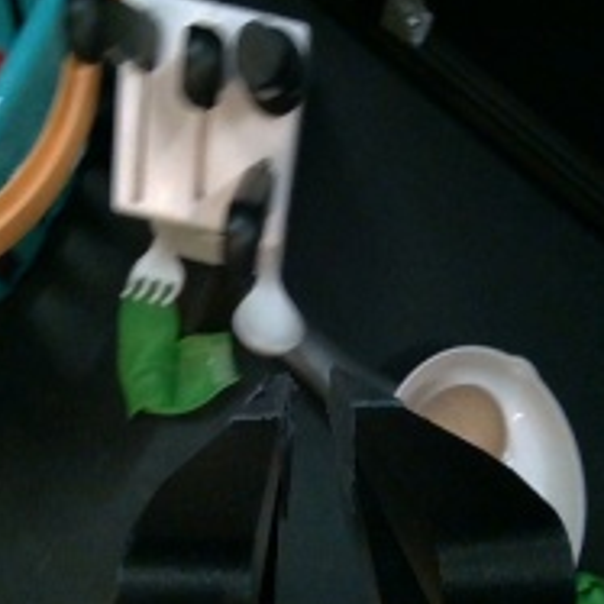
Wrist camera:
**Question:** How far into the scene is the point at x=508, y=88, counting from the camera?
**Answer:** 36.0 cm.

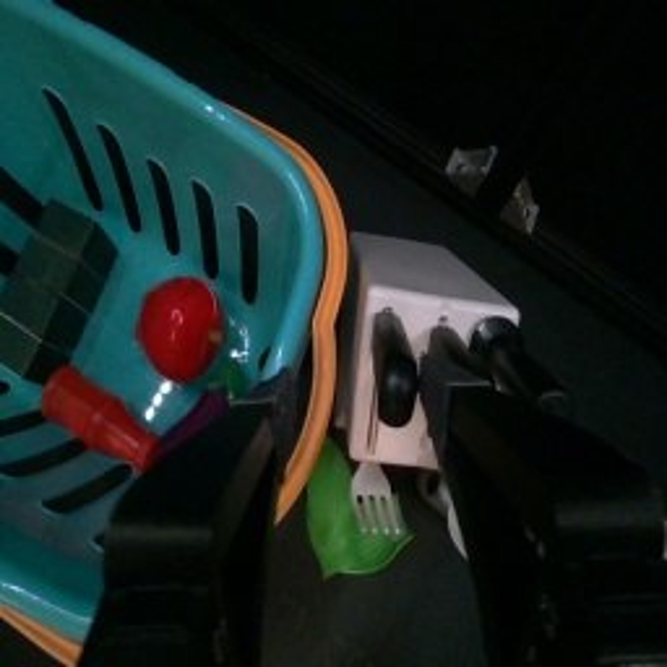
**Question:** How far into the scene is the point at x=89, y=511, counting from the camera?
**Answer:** 22.9 cm.

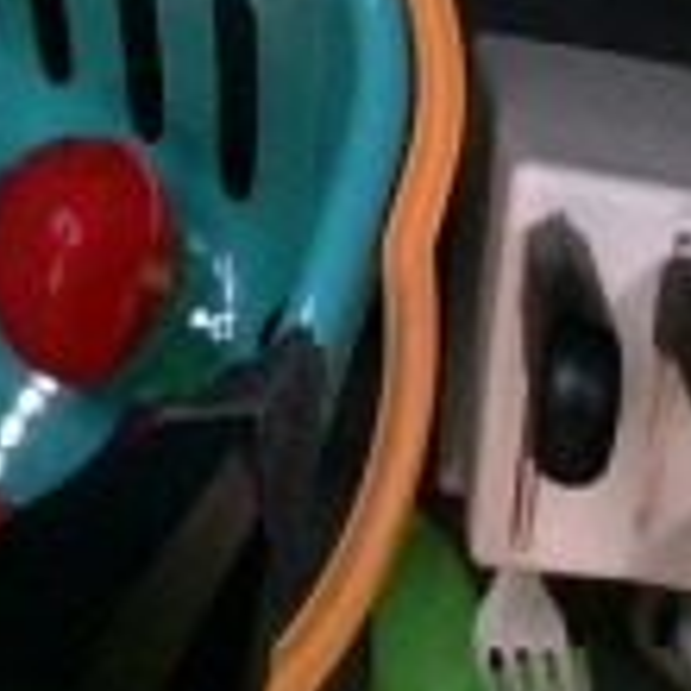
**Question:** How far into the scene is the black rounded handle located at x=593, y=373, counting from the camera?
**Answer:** 14.5 cm.

